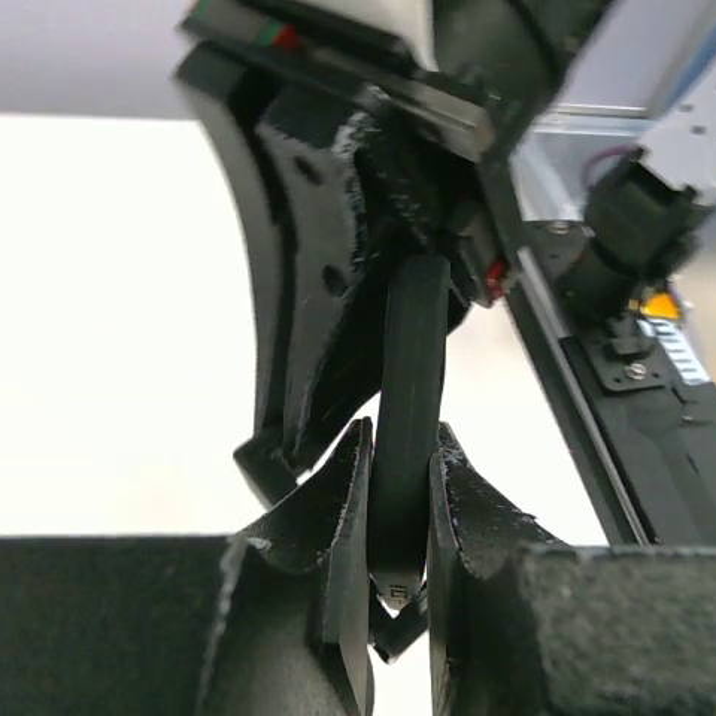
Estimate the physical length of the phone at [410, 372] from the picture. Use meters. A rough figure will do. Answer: 0.08 m
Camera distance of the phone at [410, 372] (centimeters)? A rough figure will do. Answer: 12 cm
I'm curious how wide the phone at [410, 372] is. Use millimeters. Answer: 12 mm
